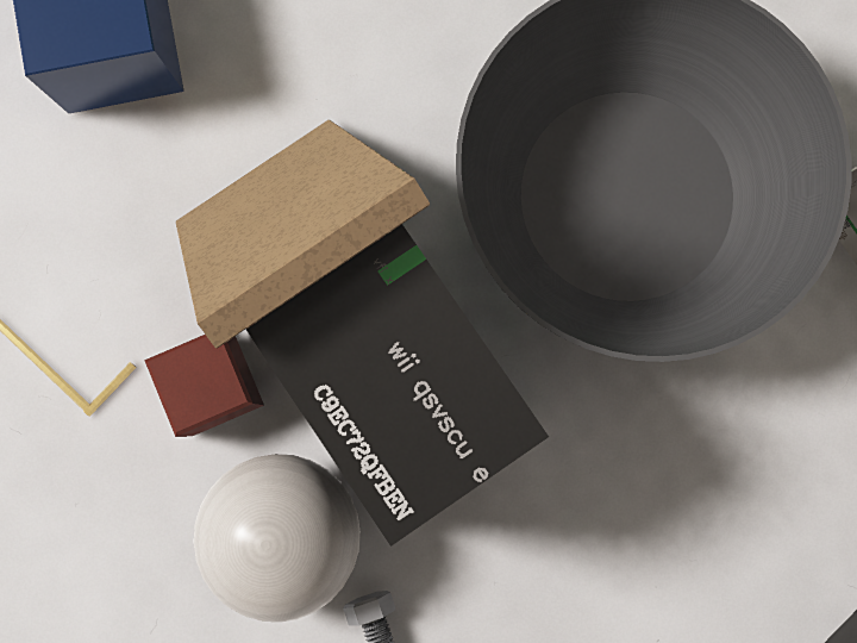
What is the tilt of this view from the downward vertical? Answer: 6 deg
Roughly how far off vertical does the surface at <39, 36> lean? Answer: 90 deg
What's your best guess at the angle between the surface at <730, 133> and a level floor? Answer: 51 deg
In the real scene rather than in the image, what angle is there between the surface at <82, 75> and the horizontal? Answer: 90 deg
